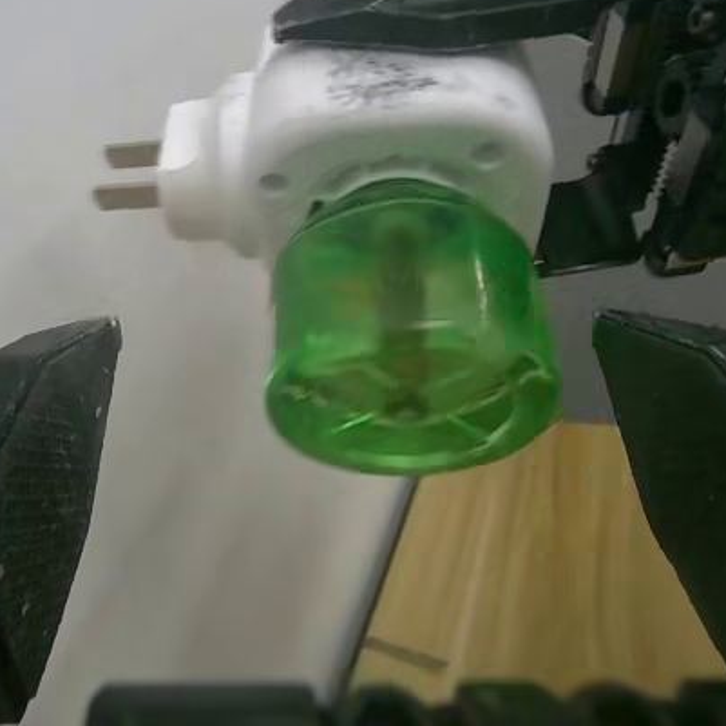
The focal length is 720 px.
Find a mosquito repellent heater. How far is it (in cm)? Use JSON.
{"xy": [357, 129], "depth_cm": 10.2}
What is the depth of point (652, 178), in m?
0.14
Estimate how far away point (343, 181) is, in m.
0.11
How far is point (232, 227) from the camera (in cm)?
11.8
